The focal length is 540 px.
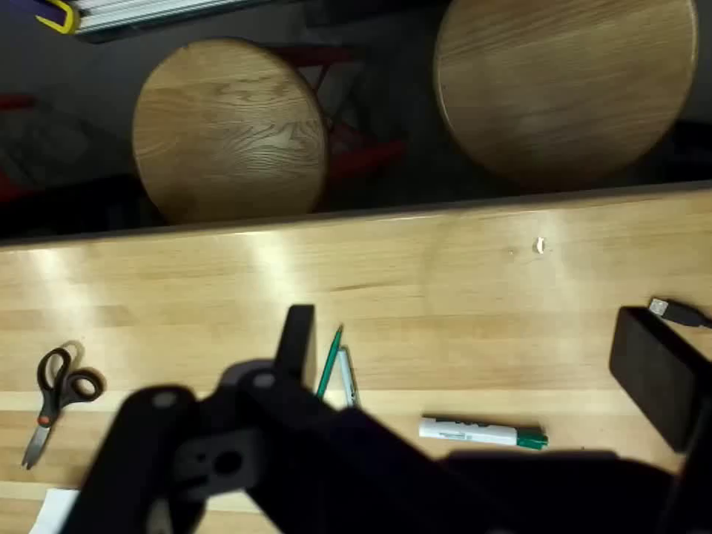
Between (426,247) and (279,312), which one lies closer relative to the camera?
(426,247)

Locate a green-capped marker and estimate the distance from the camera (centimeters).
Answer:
(470,432), 51.6 centimeters

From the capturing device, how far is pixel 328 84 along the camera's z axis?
1.436 metres

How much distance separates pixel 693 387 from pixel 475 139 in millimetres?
686

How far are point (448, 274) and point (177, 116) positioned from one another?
0.564m

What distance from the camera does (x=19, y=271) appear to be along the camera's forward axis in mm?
606

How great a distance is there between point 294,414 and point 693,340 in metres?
0.469

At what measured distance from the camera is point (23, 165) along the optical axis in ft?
5.856

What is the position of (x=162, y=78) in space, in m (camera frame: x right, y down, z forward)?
(-0.297, -0.290, 0.841)

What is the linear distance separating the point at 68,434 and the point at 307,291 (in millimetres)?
367

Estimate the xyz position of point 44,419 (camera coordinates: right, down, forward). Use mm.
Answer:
(-363, 178, 643)

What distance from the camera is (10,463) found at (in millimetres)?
696

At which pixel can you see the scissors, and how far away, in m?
[49,412], 0.639 m

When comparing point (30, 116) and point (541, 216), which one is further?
point (30, 116)

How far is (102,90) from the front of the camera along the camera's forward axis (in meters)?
1.640

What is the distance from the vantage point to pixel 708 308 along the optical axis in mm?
452

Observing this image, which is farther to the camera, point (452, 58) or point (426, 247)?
point (452, 58)

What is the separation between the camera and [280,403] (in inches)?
4.22

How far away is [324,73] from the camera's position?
141.4 centimetres
